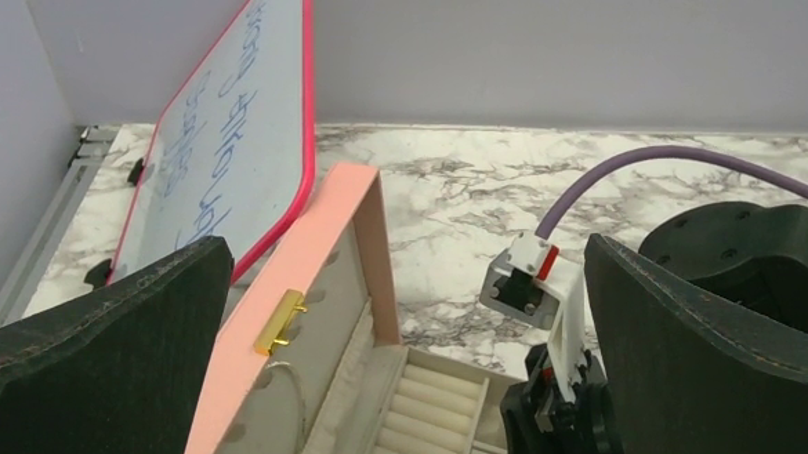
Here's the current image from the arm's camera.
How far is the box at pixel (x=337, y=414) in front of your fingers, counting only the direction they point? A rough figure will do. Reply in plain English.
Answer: For the fingertips to be even with the box at pixel (x=337, y=414), the arm must advance 4 centimeters.
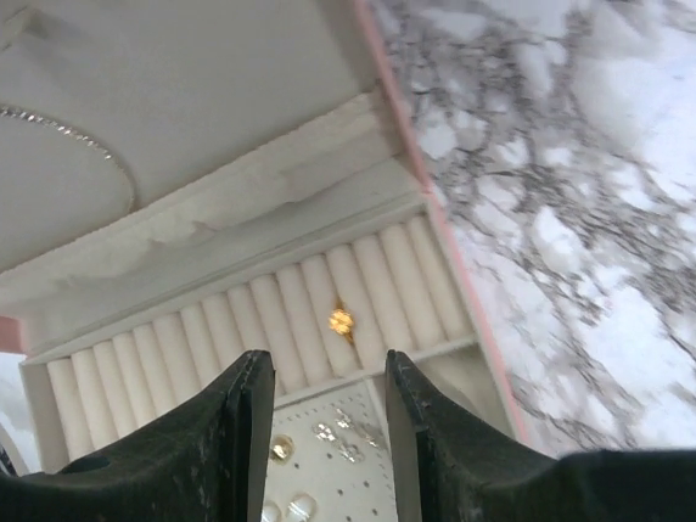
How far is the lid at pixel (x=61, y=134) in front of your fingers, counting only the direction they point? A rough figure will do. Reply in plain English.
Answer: For the fingertips to be even with the lid at pixel (x=61, y=134), the arm must advance 6 centimeters.
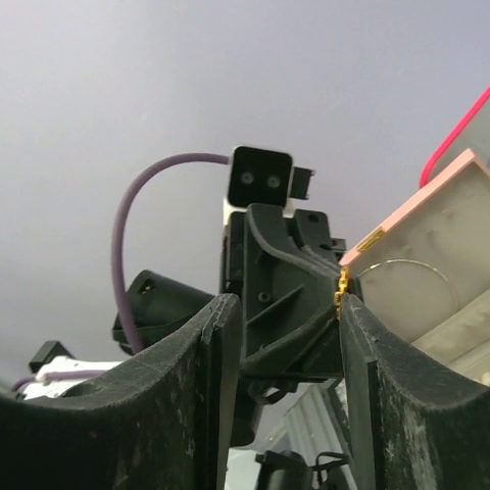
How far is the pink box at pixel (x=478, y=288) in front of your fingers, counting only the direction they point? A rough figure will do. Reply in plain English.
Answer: For the fingertips to be even with the pink box at pixel (x=478, y=288), the arm must advance 17 centimeters.
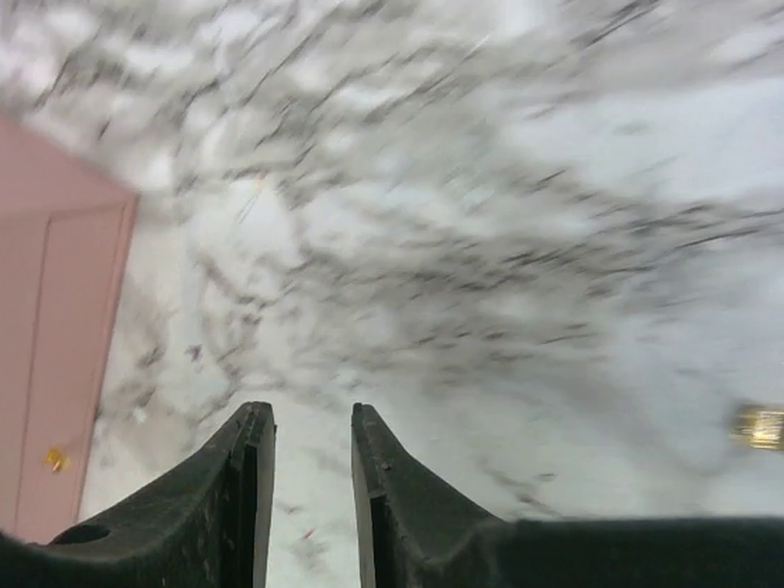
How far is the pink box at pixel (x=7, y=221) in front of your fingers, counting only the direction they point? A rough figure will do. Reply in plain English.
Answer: For the fingertips to be even with the pink box at pixel (x=7, y=221), the arm must advance 5 centimeters.
